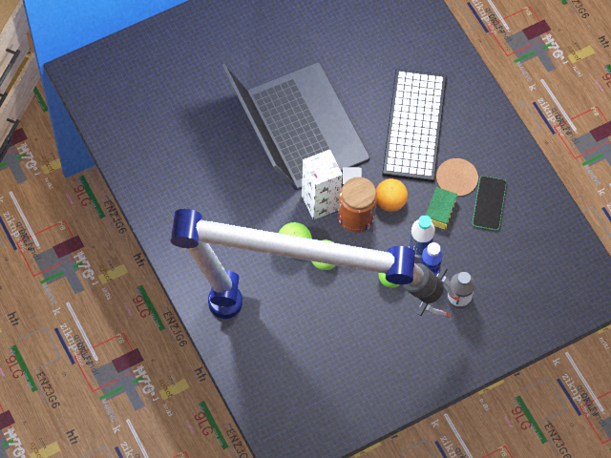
Please verify whether the lens is less than 10 ft from the sponge at column 441, row 207. Yes or no?
Answer: no
Report the depth value at the coaster at column 457, row 176. Measure in feet. Tell me briefly.
Answer: 14.7 ft from the camera.
Give me the direct distance from the coaster at column 457, row 176 to the bottle at column 432, row 258. Measure in feet. Tell me briefly.
Answer: Around 0.9 ft.
For the log: distance between the spot at column 366, row 157 and the phone at column 489, row 203? Measure in feet. Tell me briefly.
Answer: roughly 1.1 ft
